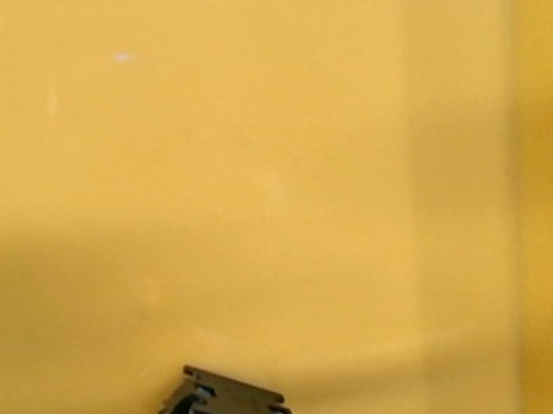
From this vantage point, how far off is the spot at pixel (83, 149)?
(a) 39 cm
(b) 4 cm
(c) 9 cm
(d) 19 cm
d
What's the length of the vector from the spot at pixel (83, 149) to the spot at pixel (112, 374)?
(a) 7 cm
(b) 10 cm
a
Based on this photo, what's the distance between the spot at pixel (266, 328) and the spot at pixel (248, 262)? [cm] No need to be exact.
2 cm
How far does the camera sit from the spot at pixel (200, 77)?
(a) 19 cm
(b) 36 cm
a
Please compute the straight-line distance between the spot at pixel (200, 77) and the spot at pixel (552, 323).
(a) 6 cm
(b) 3 cm
(c) 13 cm
(d) 1 cm
c
Estimate the distance between the camera and the spot at pixel (266, 328).
(a) 11 cm
(b) 38 cm
(c) 69 cm
(d) 21 cm
d
